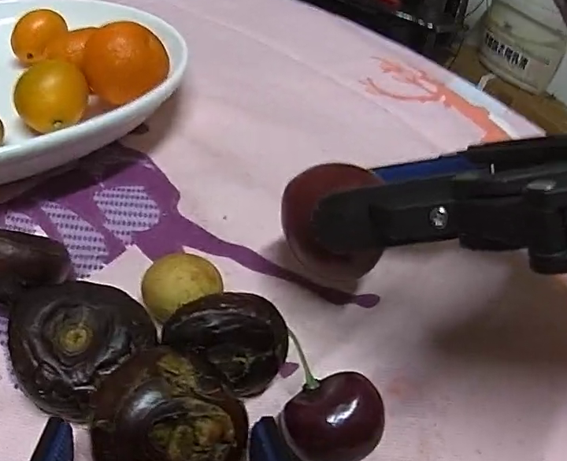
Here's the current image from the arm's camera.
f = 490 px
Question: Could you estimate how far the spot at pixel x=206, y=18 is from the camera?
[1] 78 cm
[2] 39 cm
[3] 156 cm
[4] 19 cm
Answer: 2

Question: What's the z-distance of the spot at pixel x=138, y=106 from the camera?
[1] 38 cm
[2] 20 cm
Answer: 2

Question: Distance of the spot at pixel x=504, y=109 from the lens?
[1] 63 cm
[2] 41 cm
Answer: 2

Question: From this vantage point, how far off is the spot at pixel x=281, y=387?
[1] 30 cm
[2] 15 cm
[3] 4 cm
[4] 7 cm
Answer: 2

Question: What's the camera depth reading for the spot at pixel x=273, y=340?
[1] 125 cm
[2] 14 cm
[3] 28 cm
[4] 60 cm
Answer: 2

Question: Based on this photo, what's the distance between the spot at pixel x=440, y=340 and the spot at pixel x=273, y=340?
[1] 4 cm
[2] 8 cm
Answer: 2

